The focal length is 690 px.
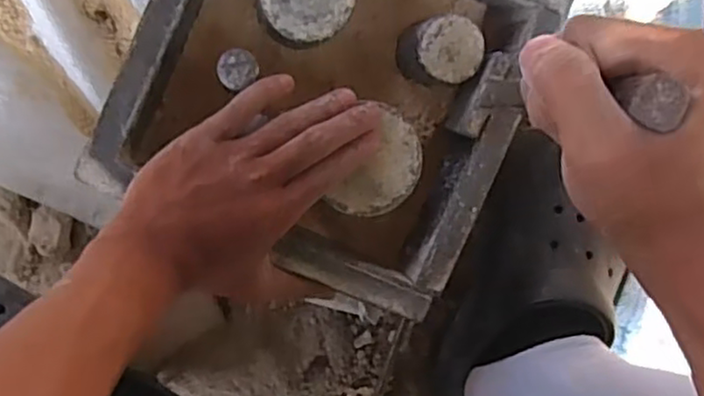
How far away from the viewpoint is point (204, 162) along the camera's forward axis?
0.400 meters

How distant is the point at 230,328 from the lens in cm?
55.6

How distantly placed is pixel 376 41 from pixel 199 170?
0.543ft

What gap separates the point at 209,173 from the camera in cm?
39.5

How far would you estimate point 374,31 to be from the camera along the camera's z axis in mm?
483

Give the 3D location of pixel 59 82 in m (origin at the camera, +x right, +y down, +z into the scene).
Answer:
(-0.219, -0.086, 0.519)

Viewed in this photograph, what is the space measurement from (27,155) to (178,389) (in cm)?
21.3

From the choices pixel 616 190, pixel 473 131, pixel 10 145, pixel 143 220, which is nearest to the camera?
pixel 616 190

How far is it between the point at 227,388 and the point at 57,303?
28.0 cm

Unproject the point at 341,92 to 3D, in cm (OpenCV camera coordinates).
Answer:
(-0.6, -6.5, 42.9)

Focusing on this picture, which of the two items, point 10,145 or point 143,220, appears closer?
point 143,220

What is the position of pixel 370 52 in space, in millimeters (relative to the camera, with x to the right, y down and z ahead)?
(13, -102, 485)

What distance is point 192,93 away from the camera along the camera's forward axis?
0.477 m

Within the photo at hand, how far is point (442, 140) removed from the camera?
503mm

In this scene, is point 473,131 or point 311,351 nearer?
point 473,131

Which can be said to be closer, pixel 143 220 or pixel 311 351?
pixel 143 220

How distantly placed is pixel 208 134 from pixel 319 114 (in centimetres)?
6.7

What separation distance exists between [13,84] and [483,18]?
1.133ft

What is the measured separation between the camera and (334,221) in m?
0.506

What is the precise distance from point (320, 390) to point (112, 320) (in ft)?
0.927

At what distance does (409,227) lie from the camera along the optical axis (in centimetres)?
50.7

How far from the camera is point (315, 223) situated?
503 mm

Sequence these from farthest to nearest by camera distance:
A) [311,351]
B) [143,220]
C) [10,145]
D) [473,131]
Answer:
[311,351], [10,145], [473,131], [143,220]
